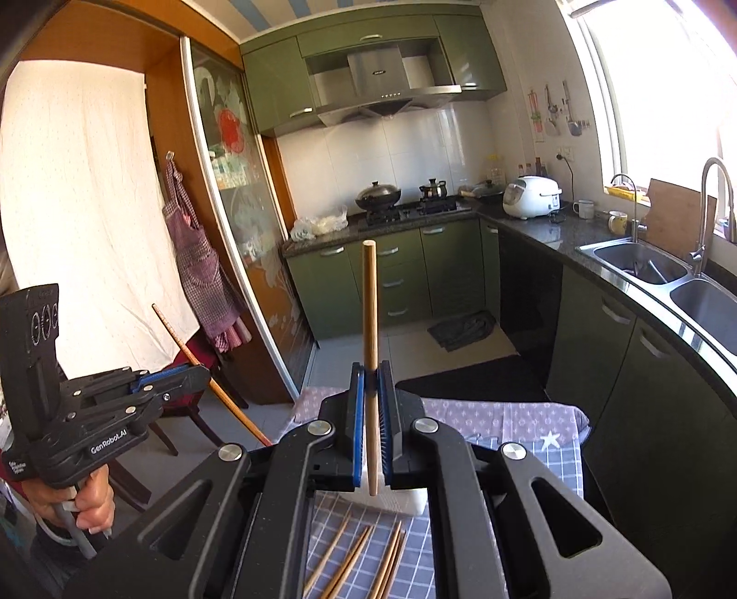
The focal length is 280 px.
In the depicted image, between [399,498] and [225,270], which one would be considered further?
[225,270]

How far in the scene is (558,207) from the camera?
121.8 cm

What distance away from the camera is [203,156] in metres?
0.958

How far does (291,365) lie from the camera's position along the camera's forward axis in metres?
1.616

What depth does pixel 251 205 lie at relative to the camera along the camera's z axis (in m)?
1.472

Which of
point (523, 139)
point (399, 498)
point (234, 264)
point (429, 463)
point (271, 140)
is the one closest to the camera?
point (429, 463)

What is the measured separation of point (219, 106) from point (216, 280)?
0.983 meters

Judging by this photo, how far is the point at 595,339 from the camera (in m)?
0.711

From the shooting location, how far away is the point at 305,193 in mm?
2106

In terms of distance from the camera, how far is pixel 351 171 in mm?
2034

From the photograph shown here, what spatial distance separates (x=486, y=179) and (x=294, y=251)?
1615 mm

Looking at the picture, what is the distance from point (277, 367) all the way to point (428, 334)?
42.49 inches

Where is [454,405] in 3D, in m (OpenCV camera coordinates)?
(0.177, 0.203, 0.526)

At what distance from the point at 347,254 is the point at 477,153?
1376 mm

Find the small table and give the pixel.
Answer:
(529, 424)

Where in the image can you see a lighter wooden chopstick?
(369,304)

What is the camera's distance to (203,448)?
1.391 m

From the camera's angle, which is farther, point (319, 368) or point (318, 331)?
point (318, 331)

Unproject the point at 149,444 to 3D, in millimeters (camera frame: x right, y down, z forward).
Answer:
(-1582, 1026, 1428)
